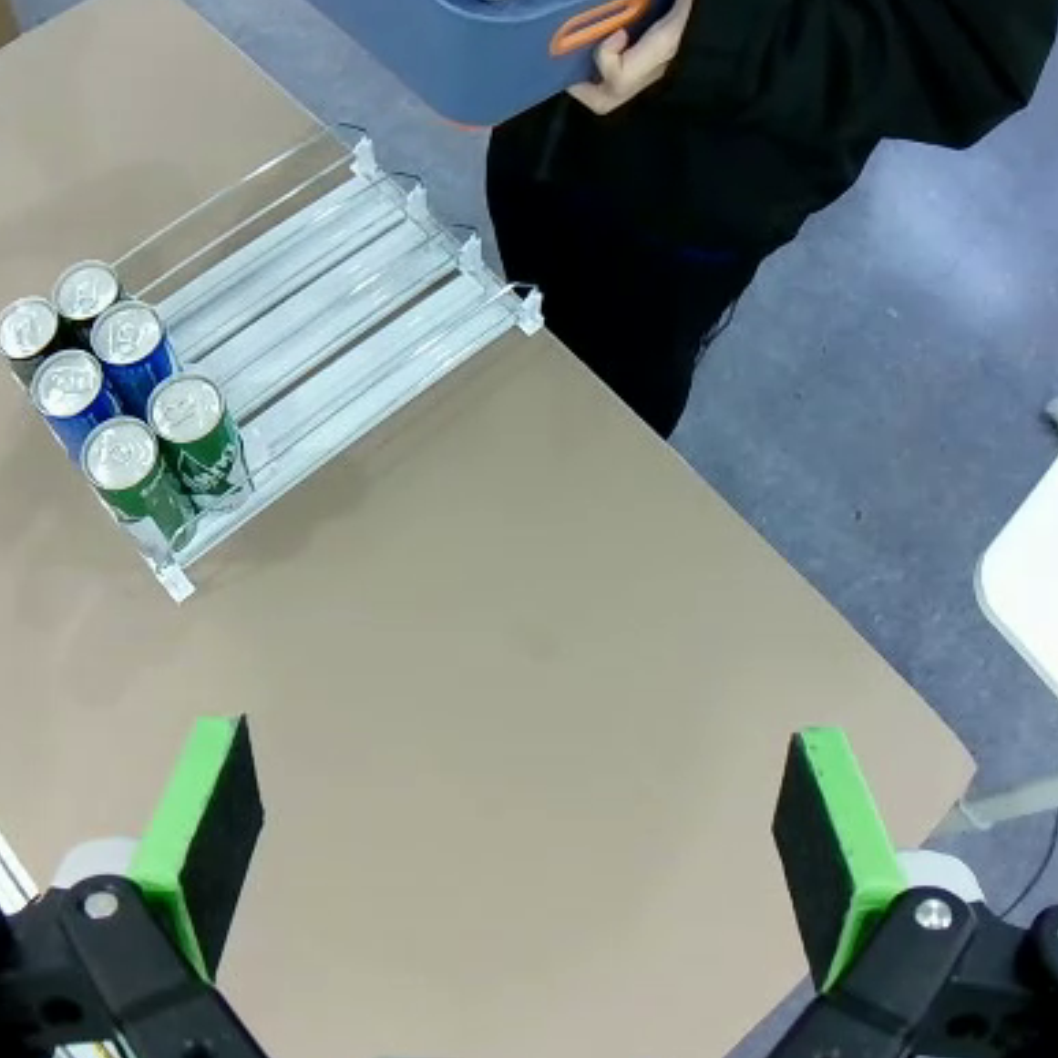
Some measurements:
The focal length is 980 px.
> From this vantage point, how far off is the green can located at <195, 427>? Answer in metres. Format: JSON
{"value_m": 0.617}
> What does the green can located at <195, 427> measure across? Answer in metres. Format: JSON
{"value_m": 0.054}
